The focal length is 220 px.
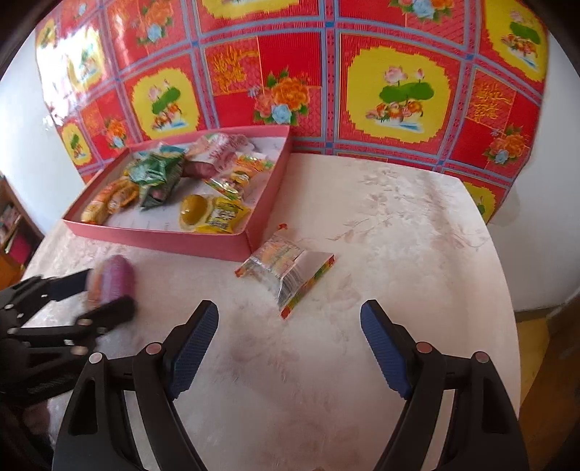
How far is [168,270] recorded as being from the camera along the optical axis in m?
0.157

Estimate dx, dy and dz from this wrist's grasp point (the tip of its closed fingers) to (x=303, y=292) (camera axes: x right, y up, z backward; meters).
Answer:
(0.007, 0.004, -0.011)

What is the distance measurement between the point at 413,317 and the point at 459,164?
0.225 meters

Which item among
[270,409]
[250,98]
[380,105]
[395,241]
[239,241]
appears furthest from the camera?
[250,98]

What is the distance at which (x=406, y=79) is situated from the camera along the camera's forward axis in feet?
0.519

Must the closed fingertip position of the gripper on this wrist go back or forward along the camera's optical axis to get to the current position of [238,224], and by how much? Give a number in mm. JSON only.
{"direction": "forward", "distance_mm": 43}

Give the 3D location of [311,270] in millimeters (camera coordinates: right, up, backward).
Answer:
(13, -17, -135)

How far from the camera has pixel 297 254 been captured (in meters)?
0.139

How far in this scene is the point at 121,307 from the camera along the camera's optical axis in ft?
0.387

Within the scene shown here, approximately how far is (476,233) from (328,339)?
0.167m

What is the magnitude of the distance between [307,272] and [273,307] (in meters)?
0.032

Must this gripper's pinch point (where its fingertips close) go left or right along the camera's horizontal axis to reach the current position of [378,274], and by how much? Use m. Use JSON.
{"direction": "right", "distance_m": 0.059}

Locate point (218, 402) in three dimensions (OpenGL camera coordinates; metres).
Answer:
(-0.041, -0.091, -0.098)

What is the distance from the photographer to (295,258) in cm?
13.6

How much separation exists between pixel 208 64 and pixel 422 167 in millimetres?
289

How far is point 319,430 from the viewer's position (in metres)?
0.086

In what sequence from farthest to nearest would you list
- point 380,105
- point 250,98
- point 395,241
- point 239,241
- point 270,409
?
point 250,98 → point 380,105 → point 395,241 → point 239,241 → point 270,409

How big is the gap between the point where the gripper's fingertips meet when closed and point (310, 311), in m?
0.012

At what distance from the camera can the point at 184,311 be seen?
135 mm

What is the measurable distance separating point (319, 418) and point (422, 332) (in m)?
0.080

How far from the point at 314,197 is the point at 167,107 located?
24.0cm

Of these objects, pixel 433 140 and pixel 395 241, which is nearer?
pixel 395 241

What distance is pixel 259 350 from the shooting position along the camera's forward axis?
0.387 ft

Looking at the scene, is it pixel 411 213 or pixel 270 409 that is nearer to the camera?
pixel 270 409

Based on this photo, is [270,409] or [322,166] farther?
[322,166]

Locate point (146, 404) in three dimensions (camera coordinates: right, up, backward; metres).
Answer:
(-0.042, -0.047, -0.042)

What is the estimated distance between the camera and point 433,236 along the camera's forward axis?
0.157 meters
